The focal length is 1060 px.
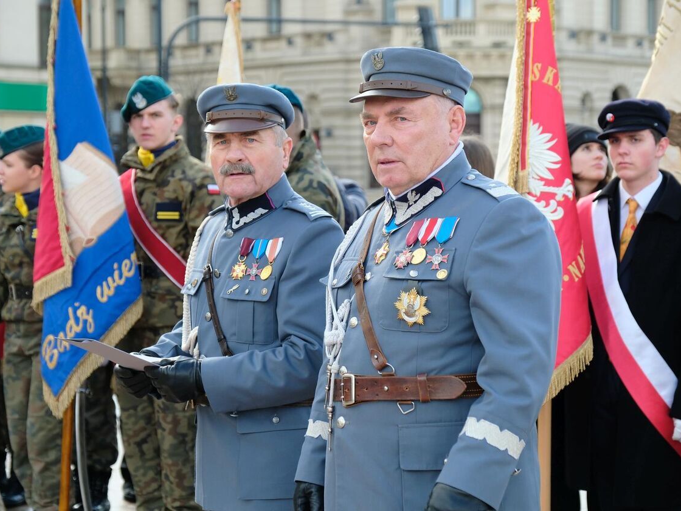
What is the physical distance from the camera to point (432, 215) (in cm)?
298

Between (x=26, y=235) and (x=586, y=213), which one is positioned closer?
(x=586, y=213)

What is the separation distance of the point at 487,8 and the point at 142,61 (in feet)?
52.0

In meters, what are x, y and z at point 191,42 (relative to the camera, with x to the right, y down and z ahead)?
(-6.32, -9.04, 45.32)

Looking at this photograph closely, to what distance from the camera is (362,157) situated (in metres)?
41.0

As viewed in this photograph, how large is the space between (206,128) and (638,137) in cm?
187

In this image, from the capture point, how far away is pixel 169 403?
528cm

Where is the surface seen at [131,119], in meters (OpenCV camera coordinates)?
(-1.14, -0.74, 5.80)

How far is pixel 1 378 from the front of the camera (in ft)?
22.7

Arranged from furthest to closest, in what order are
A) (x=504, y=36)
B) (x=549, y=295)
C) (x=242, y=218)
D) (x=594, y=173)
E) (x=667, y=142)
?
(x=504, y=36) > (x=594, y=173) > (x=667, y=142) > (x=242, y=218) > (x=549, y=295)

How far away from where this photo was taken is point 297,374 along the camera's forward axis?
3.53 meters

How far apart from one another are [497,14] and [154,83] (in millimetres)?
35505

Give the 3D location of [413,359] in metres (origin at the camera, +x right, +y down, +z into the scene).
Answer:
(0.19, 0.28, 2.84)

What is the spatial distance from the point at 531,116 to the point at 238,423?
77.8 inches

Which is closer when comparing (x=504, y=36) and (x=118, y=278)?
(x=118, y=278)

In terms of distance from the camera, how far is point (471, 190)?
2.96m

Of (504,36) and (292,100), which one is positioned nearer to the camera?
(292,100)

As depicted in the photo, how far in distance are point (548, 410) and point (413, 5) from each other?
1391 inches

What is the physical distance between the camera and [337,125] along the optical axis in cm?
3994

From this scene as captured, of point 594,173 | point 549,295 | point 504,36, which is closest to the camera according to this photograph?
point 549,295

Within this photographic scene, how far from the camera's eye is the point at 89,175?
555cm

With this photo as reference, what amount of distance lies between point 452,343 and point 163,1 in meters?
47.0

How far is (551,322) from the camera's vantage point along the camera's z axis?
109 inches
